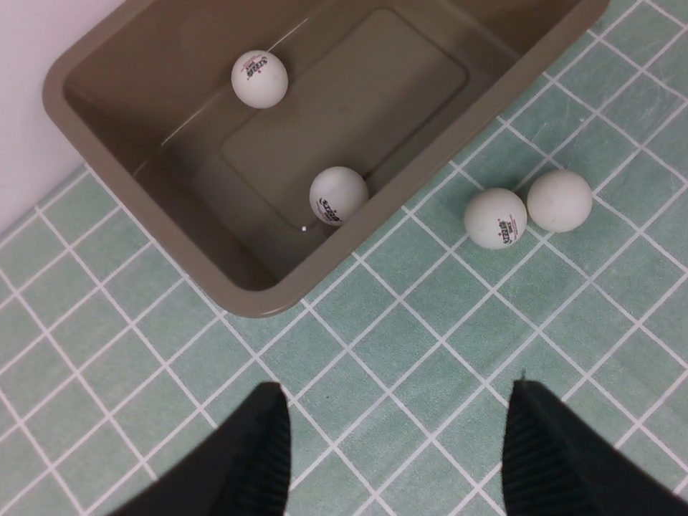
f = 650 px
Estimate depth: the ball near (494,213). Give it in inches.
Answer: 16
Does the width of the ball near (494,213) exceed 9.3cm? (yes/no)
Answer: no
